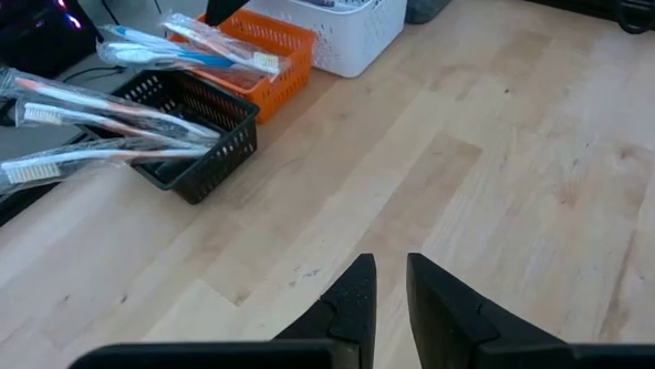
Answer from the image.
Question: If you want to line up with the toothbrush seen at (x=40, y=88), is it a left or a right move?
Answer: Hmm, left.

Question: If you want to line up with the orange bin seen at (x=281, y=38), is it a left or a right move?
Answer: Hmm, left.

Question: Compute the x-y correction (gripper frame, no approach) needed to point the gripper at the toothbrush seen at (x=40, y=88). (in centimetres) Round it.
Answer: You'd move 30 cm left and 4 cm up.

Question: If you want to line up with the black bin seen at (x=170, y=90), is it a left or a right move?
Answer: Hmm, left.

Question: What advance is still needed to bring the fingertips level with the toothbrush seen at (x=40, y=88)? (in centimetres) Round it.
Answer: The toothbrush seen at (x=40, y=88) is 25 cm ahead.

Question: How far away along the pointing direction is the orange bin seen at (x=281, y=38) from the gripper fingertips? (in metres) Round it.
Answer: About 0.35 m.

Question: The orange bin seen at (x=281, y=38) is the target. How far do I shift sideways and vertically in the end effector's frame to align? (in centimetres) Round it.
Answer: Shift 10 cm left and 9 cm up.

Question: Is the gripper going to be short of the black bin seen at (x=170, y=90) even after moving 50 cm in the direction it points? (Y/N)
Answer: N

